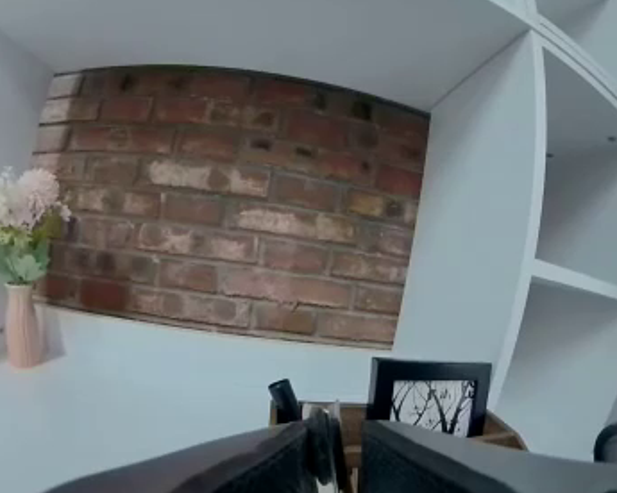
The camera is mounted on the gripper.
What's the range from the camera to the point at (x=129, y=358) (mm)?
384 mm

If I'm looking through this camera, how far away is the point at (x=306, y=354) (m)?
0.418 m

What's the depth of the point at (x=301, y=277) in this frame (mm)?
488 mm

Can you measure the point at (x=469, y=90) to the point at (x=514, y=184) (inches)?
7.0 in

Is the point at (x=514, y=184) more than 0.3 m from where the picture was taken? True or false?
False

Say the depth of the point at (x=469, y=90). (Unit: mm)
310 mm

